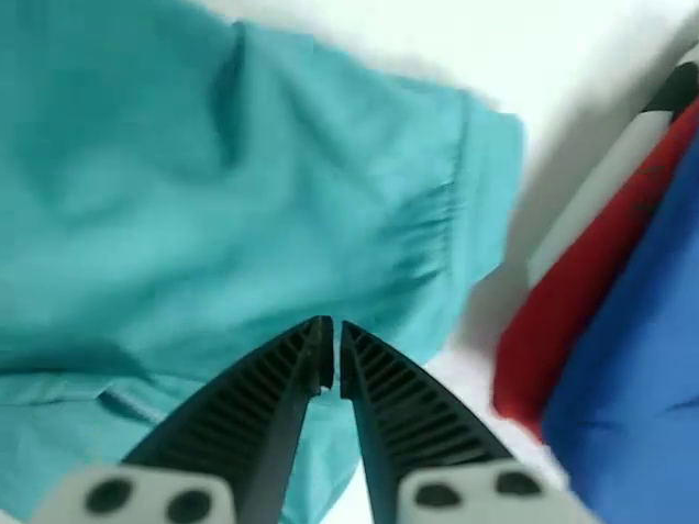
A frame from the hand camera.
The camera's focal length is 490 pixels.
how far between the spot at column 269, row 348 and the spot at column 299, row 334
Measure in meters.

0.010 meters

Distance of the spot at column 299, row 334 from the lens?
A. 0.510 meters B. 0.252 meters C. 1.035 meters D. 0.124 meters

D.

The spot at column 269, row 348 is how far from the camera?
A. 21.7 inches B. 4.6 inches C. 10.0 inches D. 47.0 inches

B.

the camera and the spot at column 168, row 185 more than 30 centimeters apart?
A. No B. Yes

A.

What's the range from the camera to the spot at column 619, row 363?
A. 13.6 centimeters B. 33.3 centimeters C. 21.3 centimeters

A.

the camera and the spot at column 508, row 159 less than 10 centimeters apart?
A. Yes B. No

B.

